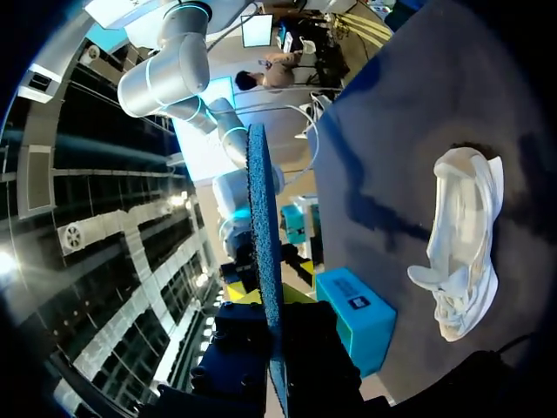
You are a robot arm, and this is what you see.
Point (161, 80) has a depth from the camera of 206mm.
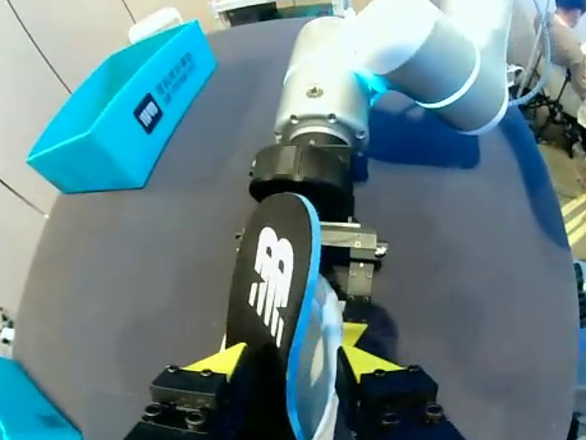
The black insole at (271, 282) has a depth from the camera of 127mm.
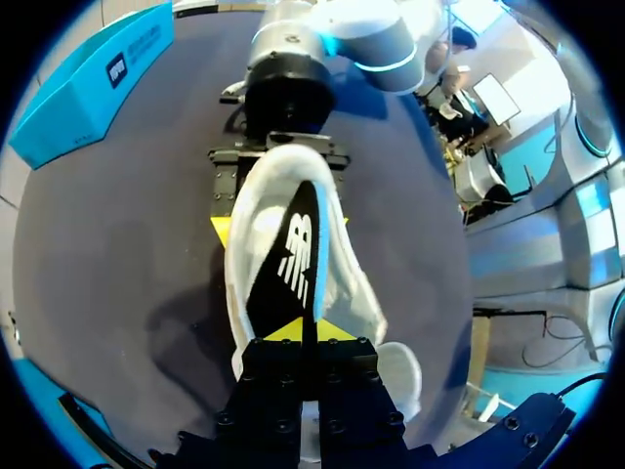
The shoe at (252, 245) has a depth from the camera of 139mm.
